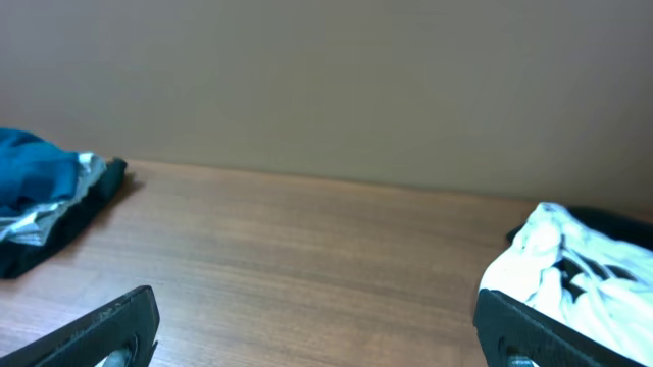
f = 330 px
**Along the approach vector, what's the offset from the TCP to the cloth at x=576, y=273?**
24.6 centimeters.

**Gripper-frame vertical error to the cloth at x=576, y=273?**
Down by 19.4 centimeters.

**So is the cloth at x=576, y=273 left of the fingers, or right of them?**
Right.

